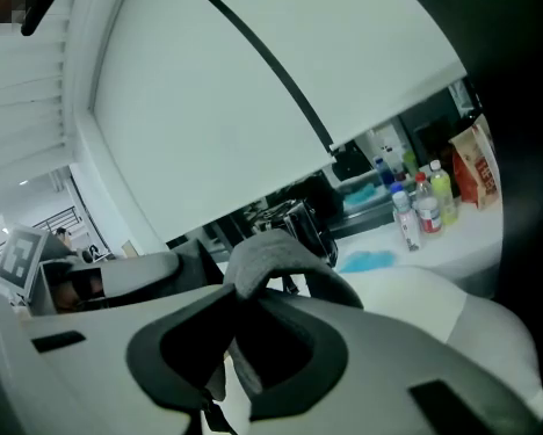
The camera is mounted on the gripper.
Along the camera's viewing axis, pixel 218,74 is 56.4 cm out.
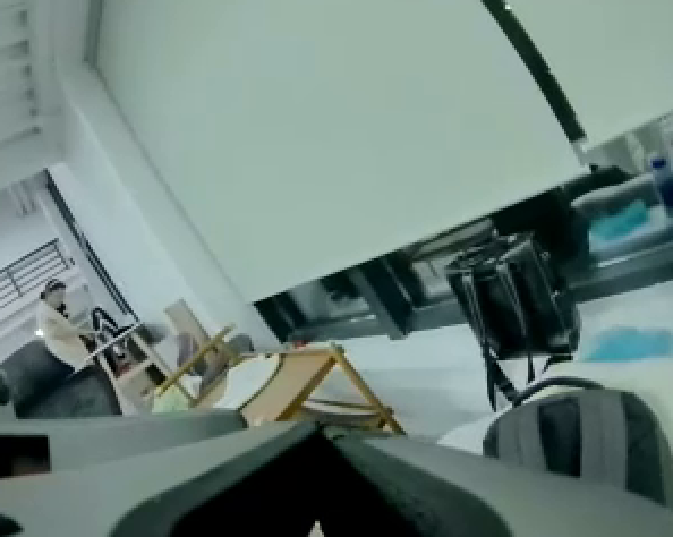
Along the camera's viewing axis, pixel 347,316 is 174.0 cm out.
